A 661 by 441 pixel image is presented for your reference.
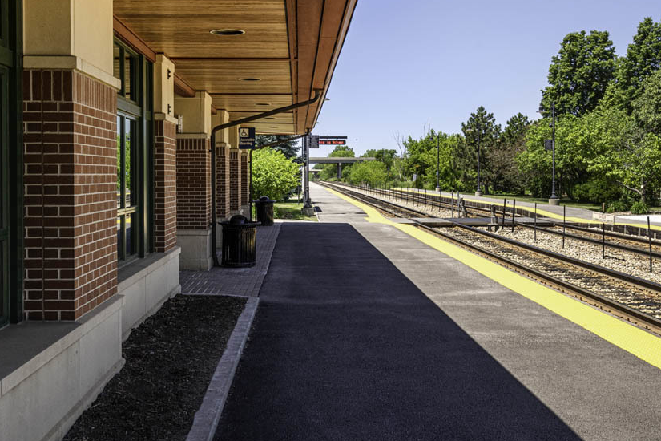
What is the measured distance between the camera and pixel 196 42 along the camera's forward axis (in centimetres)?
890

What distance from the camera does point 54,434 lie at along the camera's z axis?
14.5 feet

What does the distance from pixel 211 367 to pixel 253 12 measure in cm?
404

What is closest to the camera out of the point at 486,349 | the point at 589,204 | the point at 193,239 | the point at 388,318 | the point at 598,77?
the point at 486,349

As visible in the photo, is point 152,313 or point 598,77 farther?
point 598,77

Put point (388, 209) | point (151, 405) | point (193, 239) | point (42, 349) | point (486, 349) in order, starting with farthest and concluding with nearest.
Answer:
point (388, 209) → point (193, 239) → point (486, 349) → point (151, 405) → point (42, 349)

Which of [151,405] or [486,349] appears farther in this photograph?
[486,349]

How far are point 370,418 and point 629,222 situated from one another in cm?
2514

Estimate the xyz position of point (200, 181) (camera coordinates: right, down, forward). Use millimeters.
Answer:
(-2877, -862, 13569)

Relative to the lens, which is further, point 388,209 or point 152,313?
point 388,209

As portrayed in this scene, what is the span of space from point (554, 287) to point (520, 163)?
41768 mm

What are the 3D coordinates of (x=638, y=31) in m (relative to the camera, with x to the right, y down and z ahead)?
(34.46, -21.16, 70.05)

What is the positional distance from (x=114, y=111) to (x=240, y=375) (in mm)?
2964

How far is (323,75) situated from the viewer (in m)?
12.0

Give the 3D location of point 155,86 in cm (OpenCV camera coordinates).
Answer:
(-276, -210, 959)

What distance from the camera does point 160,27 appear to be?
795 cm

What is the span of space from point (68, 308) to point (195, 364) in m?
1.78

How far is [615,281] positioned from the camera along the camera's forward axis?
40.6ft

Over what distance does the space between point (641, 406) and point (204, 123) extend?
10.8 metres

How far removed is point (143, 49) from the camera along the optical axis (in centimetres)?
884

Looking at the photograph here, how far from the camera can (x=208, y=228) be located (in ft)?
44.5

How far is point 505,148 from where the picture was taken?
65.6 metres

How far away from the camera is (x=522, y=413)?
5394 mm
